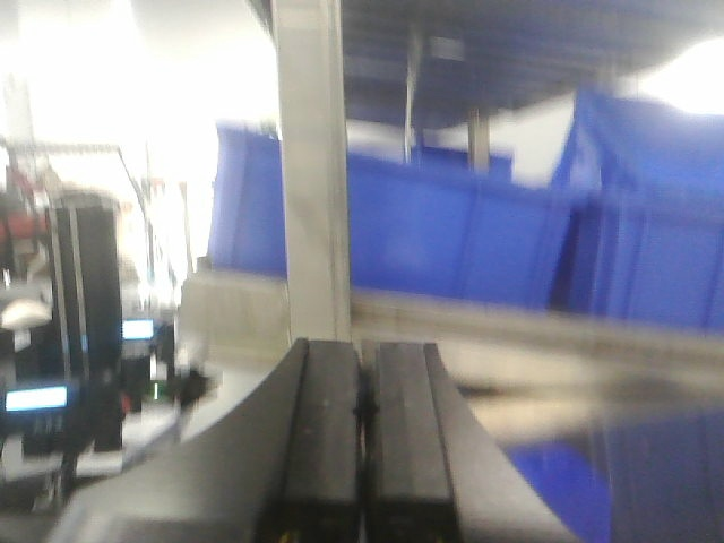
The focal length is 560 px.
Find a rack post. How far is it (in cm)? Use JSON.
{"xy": [310, 171], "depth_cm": 55.7}
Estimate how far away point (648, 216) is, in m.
0.646
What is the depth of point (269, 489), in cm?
6.7
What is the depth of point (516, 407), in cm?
56.1
